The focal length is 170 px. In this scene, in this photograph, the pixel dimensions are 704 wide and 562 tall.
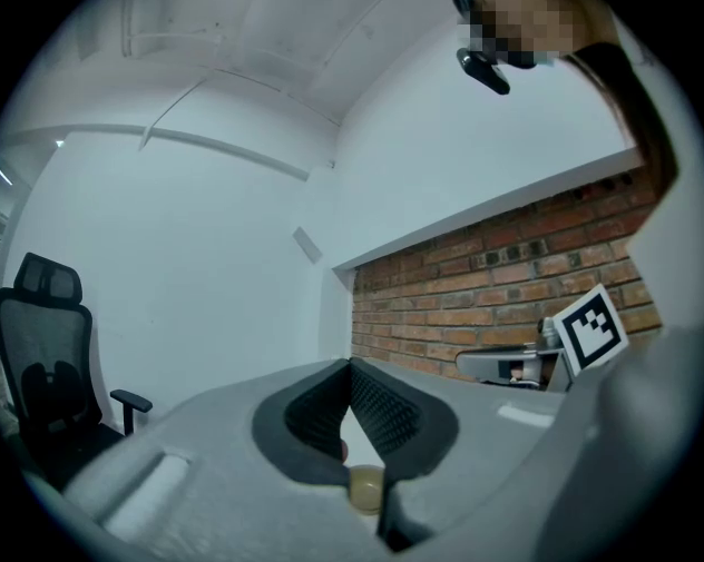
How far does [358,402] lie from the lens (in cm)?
9.2

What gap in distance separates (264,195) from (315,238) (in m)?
0.44

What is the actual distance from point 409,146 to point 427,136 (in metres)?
0.09

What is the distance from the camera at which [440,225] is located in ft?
1.56

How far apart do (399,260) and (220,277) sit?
889 mm

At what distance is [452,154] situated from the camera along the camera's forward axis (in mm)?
421

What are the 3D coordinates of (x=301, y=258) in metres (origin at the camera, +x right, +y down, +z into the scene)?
(-0.312, -0.137, 1.005)

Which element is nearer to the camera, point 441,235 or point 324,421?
point 324,421

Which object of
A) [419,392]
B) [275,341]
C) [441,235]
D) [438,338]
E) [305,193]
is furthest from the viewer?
[305,193]

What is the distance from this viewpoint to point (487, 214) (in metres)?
0.39

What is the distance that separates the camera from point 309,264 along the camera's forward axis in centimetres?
103.1

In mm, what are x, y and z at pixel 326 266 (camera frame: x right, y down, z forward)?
(-143, -83, 951)

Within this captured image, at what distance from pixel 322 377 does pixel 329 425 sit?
3.2 cm

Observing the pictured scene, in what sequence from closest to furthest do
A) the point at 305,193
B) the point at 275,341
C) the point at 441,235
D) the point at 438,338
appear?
the point at 438,338
the point at 441,235
the point at 275,341
the point at 305,193

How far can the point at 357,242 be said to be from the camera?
0.78 metres

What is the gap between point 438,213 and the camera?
0.46 meters

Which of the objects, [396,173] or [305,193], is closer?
[396,173]

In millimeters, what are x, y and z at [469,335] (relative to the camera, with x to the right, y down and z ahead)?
(369, 173, 455)

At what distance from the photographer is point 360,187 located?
2.760 ft

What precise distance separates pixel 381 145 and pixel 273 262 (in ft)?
2.90

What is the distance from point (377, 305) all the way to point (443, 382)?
0.76 metres

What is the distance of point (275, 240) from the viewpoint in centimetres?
92.5

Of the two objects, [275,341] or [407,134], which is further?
[275,341]
